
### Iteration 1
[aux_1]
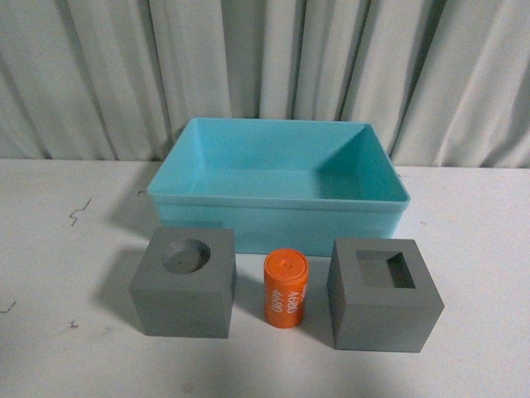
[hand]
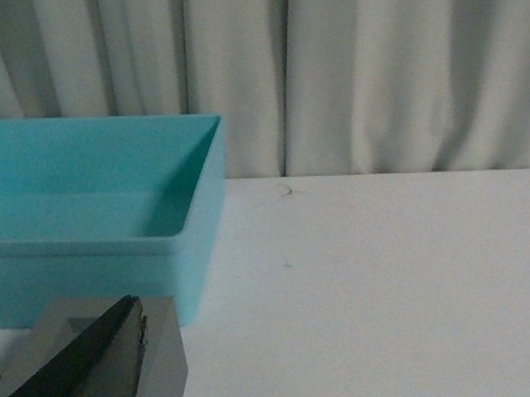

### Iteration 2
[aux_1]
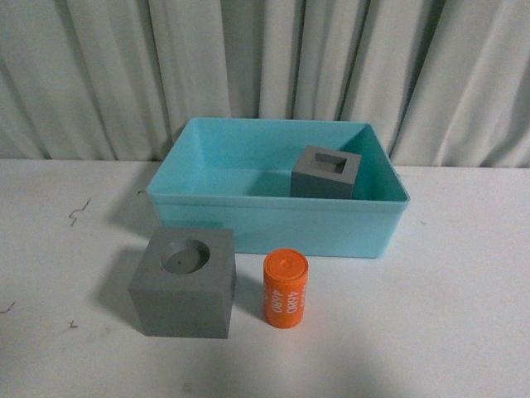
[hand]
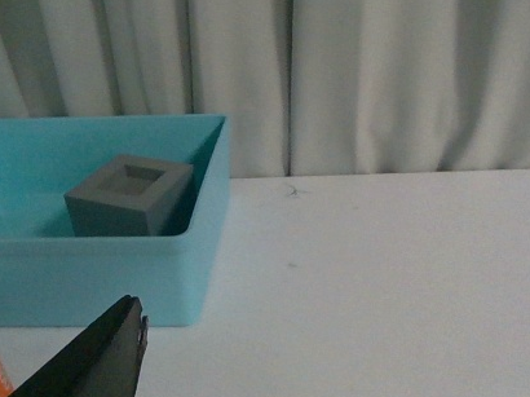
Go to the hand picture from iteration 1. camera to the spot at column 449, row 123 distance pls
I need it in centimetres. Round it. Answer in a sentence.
The spot at column 449, row 123 appears at a camera distance of 64 centimeters.
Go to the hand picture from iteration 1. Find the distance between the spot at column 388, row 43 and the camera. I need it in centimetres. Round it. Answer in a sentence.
The spot at column 388, row 43 is at a depth of 57 centimeters.
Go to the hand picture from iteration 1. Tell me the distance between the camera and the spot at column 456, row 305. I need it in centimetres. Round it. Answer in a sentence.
Seen from the camera, the spot at column 456, row 305 lies at a depth of 47 centimeters.
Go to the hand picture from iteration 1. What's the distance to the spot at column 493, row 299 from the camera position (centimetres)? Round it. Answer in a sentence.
The spot at column 493, row 299 appears at a camera distance of 47 centimeters.
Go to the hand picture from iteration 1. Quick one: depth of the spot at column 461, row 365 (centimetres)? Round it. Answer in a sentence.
Looking through the camera, the spot at column 461, row 365 is about 41 centimeters away.
